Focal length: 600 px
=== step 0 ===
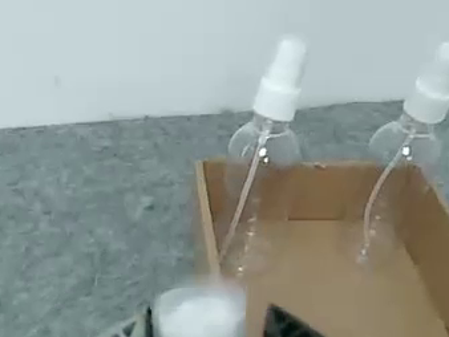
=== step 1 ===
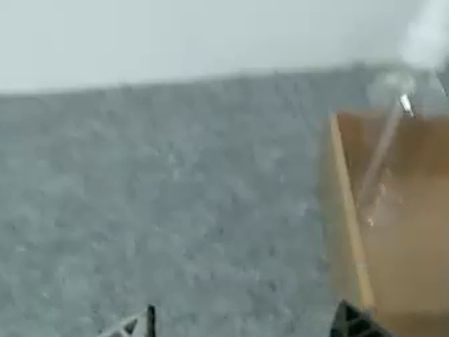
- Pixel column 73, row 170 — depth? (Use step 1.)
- Around 407 millimetres
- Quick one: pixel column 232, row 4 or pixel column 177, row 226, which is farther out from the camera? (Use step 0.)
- Pixel column 232, row 4
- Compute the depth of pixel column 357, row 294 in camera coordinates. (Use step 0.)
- Around 409 millimetres
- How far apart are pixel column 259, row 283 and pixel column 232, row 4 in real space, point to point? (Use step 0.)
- Around 254 millimetres
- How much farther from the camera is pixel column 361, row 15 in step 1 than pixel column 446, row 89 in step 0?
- 146 millimetres
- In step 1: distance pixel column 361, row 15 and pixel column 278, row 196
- Around 225 millimetres
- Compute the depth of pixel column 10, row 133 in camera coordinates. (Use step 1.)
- Around 446 millimetres
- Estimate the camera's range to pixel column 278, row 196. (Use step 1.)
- Around 383 millimetres
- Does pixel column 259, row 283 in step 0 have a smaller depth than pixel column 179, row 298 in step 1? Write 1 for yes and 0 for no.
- 0
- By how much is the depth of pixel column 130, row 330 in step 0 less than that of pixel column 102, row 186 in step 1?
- 274 millimetres
